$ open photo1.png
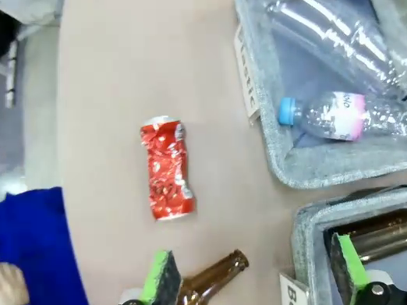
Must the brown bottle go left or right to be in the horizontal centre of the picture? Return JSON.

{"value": "left"}

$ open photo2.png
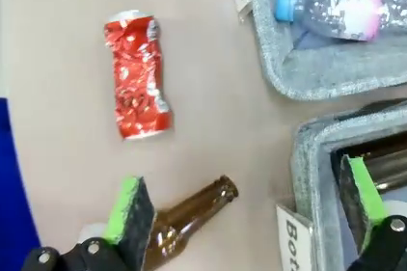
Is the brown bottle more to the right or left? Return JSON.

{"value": "right"}

